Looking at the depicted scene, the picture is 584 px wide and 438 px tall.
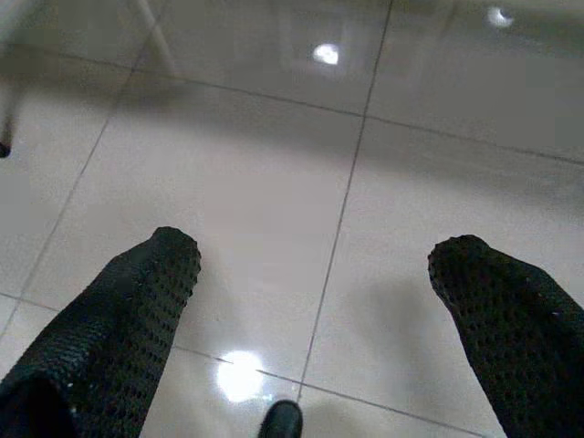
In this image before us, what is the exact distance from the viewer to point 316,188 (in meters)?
0.756

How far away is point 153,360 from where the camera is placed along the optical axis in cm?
7.2

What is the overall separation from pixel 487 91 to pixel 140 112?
0.801m

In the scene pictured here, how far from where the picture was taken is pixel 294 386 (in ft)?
2.015

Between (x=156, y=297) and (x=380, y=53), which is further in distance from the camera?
(x=380, y=53)

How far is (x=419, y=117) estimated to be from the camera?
81.2 centimetres

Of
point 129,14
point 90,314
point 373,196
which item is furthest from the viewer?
point 129,14

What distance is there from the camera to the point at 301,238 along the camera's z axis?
71.3 cm

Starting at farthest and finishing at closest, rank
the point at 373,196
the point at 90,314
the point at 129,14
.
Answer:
the point at 129,14
the point at 373,196
the point at 90,314

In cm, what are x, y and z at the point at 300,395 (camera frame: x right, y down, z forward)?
(2.0, 30.4, 61.0)

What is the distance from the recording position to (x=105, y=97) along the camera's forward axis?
2.815 ft

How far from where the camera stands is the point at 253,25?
90.5 centimetres

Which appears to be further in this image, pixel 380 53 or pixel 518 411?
pixel 380 53

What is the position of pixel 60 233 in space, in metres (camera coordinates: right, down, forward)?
(-0.459, 0.037, 0.732)

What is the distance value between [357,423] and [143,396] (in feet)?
2.027

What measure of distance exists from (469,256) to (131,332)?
2.85 inches

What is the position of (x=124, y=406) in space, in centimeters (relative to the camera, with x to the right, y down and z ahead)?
(-2.9, 3.3, 6.3)

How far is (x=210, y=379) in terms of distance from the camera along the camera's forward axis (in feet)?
2.051

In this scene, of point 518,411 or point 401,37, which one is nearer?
point 518,411

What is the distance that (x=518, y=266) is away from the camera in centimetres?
7.3

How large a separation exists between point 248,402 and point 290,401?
7.0 centimetres

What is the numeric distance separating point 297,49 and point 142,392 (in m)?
0.918

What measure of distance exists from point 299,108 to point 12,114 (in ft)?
2.210
